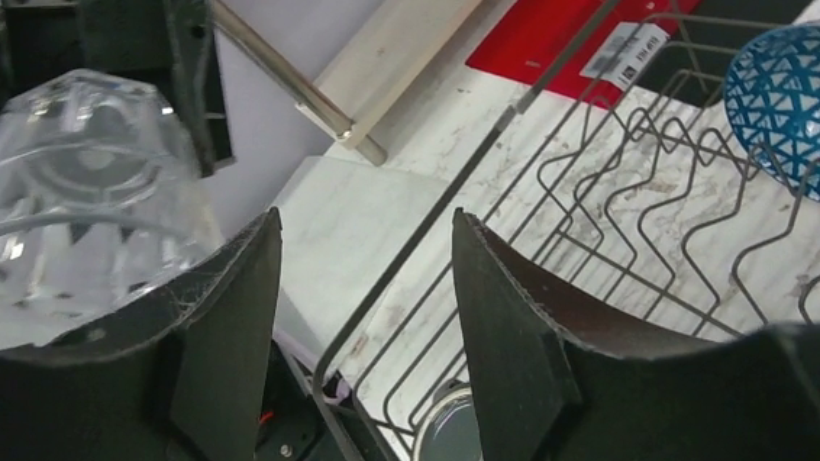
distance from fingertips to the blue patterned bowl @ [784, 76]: 13.4 inches
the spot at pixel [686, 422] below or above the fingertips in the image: below
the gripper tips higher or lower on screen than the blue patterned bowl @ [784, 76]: lower
